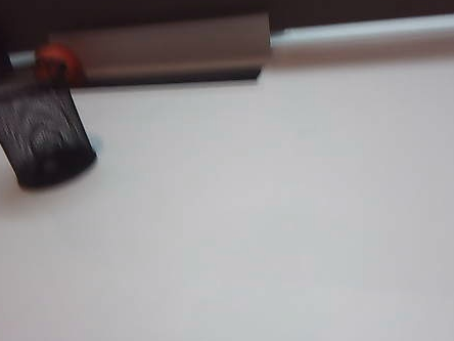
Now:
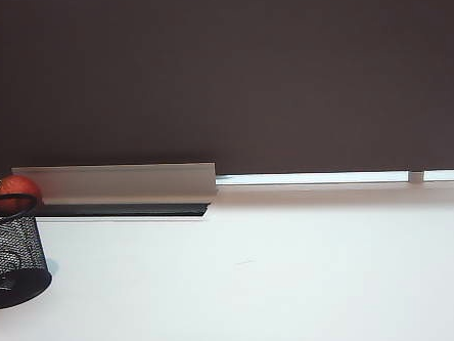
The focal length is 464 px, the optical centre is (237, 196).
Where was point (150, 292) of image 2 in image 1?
[200, 170]
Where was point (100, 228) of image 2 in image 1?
[145, 100]
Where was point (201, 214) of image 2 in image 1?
[255, 78]
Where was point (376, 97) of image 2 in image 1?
out of view
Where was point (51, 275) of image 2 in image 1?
[95, 154]
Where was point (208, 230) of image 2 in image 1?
[262, 97]
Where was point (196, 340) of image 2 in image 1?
[252, 224]
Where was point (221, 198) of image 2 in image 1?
[277, 57]
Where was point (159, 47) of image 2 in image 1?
out of view
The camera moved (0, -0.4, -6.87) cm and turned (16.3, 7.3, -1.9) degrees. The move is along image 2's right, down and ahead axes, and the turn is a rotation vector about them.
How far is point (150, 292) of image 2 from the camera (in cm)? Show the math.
In image 1: (200, 170)
Lens distortion: small
With the camera's turn undone = (200, 170) rotated by (-16.3, -7.3, 1.9) degrees = (136, 303)
Parallax in x = 136 - 150 = -14 px
Pixels from centre = 136 - 237 = -101 px
Depth = (focal length · move right - pixels from centre · move ahead) / parallax = (464 · 0 - (-101) · (-6.87)) / (-14) = (0 - 693.87) / (-14) = -693.87 / (-14) = 49.6 cm
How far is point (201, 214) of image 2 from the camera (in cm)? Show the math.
In image 1: (255, 78)
Lens distortion: small
With the camera's turn undone = (255, 78) rotated by (-16.3, -7.3, 1.9) degrees = (197, 212)
Parallax in x = 197 - 201 = -4 px, too small to triangulate
Depth ≈ 69.3 cm
